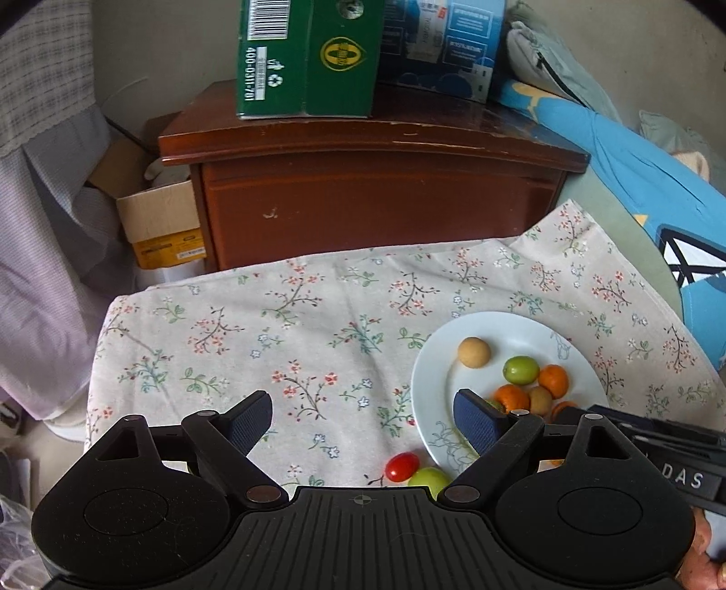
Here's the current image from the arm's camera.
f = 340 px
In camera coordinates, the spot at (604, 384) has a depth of 30.4cm.
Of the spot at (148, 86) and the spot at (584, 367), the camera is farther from the spot at (148, 86).
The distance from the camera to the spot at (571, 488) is 5.3cm.
